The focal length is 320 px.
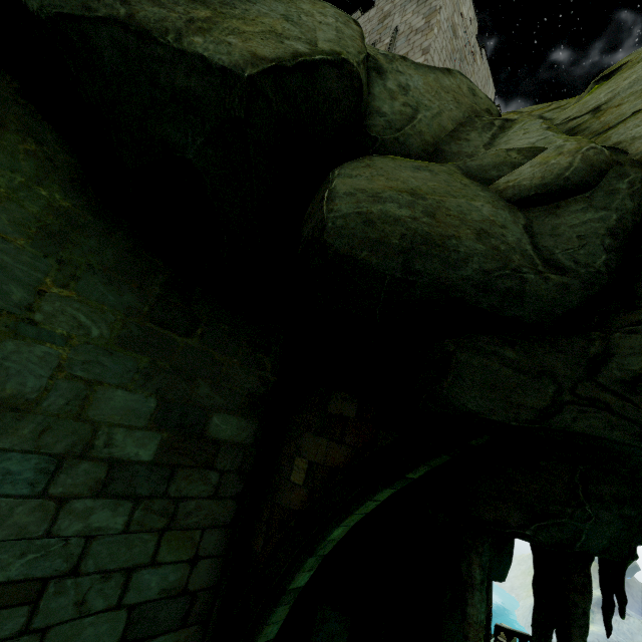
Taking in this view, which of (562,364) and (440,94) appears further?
(440,94)

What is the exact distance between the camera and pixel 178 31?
9.56ft

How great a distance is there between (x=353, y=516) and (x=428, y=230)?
4125mm

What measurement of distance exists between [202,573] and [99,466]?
8.18 feet

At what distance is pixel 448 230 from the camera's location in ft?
10.8

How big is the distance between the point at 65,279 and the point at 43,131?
5.50 ft

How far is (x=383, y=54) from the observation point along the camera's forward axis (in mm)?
4285

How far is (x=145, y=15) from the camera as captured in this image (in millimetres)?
2869

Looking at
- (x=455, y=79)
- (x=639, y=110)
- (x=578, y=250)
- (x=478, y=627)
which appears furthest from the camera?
(x=455, y=79)

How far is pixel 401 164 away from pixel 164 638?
7.09 meters

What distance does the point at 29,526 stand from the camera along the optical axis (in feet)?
11.5

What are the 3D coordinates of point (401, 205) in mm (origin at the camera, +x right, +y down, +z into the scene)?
(820, -1176, 3258)

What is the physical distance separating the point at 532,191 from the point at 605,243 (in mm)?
890

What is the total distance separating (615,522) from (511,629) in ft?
79.5

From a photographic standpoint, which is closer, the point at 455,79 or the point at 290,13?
the point at 290,13

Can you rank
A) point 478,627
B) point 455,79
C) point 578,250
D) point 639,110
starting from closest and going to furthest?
point 578,250
point 639,110
point 478,627
point 455,79

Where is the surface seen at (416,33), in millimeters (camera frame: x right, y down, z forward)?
(3218, -9653, 10781)

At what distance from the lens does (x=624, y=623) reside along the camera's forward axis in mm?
51969

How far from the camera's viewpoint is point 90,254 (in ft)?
13.0

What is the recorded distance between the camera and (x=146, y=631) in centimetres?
437

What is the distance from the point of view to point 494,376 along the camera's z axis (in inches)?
142

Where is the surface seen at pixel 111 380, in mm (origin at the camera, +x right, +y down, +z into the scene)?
(-2683, 766, 4117)
